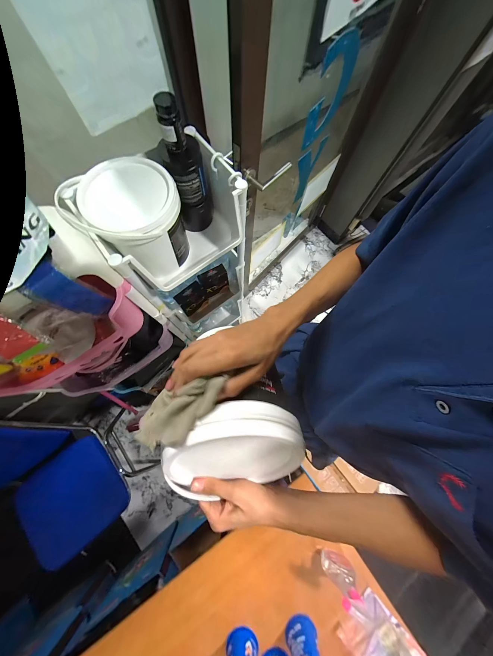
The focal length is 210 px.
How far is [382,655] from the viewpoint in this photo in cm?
62.5

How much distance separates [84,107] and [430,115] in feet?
4.975

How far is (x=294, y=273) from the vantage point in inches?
76.30

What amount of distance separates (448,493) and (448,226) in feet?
0.818

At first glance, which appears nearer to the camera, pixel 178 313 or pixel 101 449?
pixel 178 313

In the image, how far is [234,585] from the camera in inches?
26.50

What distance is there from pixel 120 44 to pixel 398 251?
64.5 cm

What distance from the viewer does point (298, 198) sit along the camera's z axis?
1.358 m

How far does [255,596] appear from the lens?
66.6 centimetres

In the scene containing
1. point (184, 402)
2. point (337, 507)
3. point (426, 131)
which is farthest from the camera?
point (426, 131)

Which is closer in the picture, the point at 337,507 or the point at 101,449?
the point at 337,507

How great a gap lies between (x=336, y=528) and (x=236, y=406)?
0.257m

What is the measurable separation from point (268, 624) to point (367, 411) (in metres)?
0.882

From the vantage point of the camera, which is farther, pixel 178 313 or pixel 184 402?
pixel 178 313

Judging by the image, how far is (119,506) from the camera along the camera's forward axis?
107.5 centimetres

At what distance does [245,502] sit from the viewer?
309mm

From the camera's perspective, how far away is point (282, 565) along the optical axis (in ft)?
2.292

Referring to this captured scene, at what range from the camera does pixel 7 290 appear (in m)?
0.328

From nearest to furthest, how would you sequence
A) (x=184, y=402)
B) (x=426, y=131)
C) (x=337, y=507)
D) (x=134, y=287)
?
(x=184, y=402) → (x=337, y=507) → (x=134, y=287) → (x=426, y=131)

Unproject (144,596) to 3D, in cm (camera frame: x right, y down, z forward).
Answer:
(-48.6, 128.4, 100.5)

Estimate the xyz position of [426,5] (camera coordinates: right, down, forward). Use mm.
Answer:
(658, -1183, 774)

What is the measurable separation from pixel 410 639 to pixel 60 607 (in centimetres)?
170.9

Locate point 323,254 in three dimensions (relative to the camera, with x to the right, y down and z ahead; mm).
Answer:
(748, -711, 2048)
